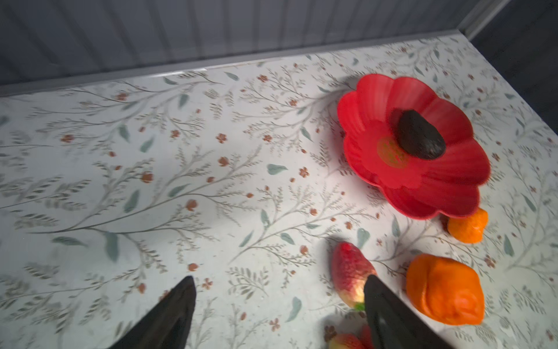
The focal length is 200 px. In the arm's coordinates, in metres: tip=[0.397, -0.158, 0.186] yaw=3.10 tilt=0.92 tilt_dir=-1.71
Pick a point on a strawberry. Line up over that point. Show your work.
Strawberry: pixel (351, 267)
Going straight down, the gripper lands at: (260, 279)
Gap right in the image: about 0.106 m
Gap up in the image: about 0.011 m
Image right, in the arm's axes = (cos(yaw), sin(yaw)) = (cos(3.10), sin(3.10)) = (-0.999, 0.042)
Image up, in the arm's axes = (-sin(yaw), cos(yaw)) = (-0.042, -0.999)
Move = gap right * image right + gap up * image up = 0.106 * (-0.999, 0.042) + 0.011 * (-0.042, -0.999) = (-0.106, -0.007) m
Goal = tip + move = (0.397, -0.158) + (-0.106, -0.007) = (0.291, -0.165) m
Length of the move = sqrt((-0.106)^2 + (-0.007)^2) = 0.106 m
Lined up before the move (within 0.02 m)? 0.106 >= 0.02, so no
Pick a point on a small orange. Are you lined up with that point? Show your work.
Small orange: pixel (444, 291)
Going straight down, the gripper lands at: (260, 279)
Gap right in the image: about 0.202 m
Gap up in the image: about -0.014 m
Image right, in the arm's axes = (cos(yaw), sin(yaw)) = (cos(3.10), sin(3.10)) = (-0.999, 0.042)
Image up, in the arm's axes = (-sin(yaw), cos(yaw)) = (-0.042, -0.999)
Move = gap right * image right + gap up * image up = 0.202 * (-0.999, 0.042) + (-0.014) * (-0.042, -0.999) = (-0.201, 0.022) m
Goal = tip + move = (0.397, -0.158) + (-0.201, 0.022) = (0.196, -0.136) m
Length of the move = sqrt((-0.201)^2 + 0.022^2) = 0.202 m
Lined up (within 0.02 m)? 0.202 >= 0.02, so no
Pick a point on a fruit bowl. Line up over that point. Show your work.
Fruit bowl: pixel (427, 188)
Going straight down, the gripper lands at: (260, 279)
Gap right in the image: about 0.274 m
Gap up in the image: about 0.124 m
Image right, in the arm's axes = (cos(yaw), sin(yaw)) = (cos(3.10), sin(3.10)) = (-0.999, 0.042)
Image up, in the arm's axes = (-sin(yaw), cos(yaw)) = (-0.042, -0.999)
Move = gap right * image right + gap up * image up = 0.274 * (-0.999, 0.042) + 0.124 * (-0.042, -0.999) = (-0.279, -0.112) m
Goal = tip + move = (0.397, -0.158) + (-0.279, -0.112) = (0.118, -0.270) m
Length of the move = sqrt((-0.279)^2 + (-0.112)^2) = 0.301 m
Lined up before the move (within 0.02 m)? 0.301 >= 0.02, so no
